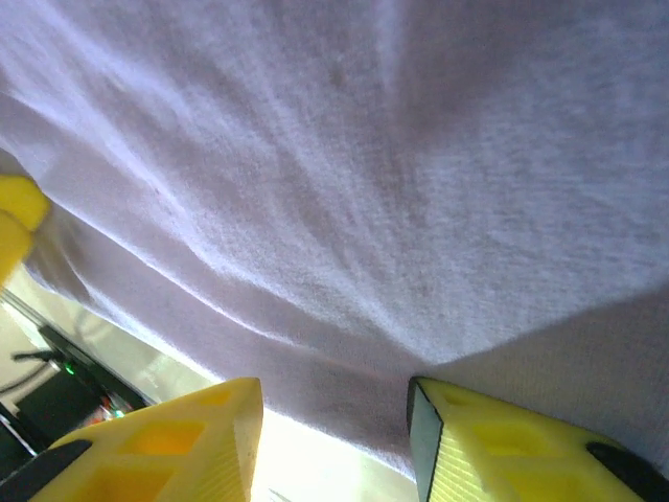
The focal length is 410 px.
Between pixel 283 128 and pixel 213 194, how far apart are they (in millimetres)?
32

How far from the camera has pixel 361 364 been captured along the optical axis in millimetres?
101

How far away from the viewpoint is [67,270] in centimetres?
19.3

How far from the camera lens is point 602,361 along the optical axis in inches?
2.44

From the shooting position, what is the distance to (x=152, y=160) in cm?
10.7

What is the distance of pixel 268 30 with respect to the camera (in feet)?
0.211

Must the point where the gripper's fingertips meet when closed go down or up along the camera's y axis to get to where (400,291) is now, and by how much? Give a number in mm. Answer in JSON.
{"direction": "up", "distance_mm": 26}

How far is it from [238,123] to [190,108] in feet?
0.047

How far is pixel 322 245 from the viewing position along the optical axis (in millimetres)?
84

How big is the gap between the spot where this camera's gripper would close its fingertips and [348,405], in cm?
2.2

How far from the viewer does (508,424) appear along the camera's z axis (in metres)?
0.071

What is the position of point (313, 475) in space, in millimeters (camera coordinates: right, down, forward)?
(-9, 102, 186)

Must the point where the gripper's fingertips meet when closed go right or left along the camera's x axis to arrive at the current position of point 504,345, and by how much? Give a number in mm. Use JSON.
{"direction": "right", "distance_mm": 28}

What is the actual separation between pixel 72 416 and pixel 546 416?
0.449m

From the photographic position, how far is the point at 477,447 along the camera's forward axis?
0.063m

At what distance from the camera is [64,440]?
63mm

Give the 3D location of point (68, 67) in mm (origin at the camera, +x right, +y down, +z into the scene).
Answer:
(-68, -47, 105)

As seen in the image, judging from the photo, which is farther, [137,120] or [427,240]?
[137,120]

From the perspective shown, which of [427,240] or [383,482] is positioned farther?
[383,482]

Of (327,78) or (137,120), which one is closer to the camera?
(327,78)

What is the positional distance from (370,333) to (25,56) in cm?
12.3

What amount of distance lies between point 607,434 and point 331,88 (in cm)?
7.3

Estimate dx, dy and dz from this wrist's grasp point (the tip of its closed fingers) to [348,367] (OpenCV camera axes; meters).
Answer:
(0.003, -0.004, 0.011)

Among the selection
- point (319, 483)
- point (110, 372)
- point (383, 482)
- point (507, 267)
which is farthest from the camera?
point (110, 372)

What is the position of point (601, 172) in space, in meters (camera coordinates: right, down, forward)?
(0.031, -0.009, 0.047)

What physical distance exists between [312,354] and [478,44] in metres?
0.086

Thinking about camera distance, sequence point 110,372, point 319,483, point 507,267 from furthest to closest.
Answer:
point 110,372
point 319,483
point 507,267
